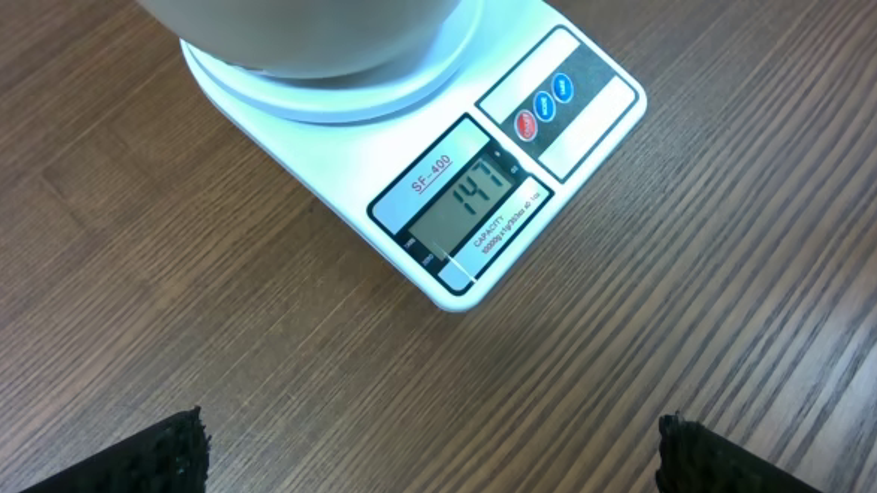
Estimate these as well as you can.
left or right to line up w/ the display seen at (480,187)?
Right for the display seen at (480,187).

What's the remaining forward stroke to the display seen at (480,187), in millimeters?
139 mm from the fingertips.

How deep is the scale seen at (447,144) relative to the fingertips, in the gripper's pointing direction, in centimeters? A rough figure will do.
Approximately 15 cm.

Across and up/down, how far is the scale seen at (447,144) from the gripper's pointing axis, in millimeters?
Move the gripper 2 mm to the right and 27 mm up.

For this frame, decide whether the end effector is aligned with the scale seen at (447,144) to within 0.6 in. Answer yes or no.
no

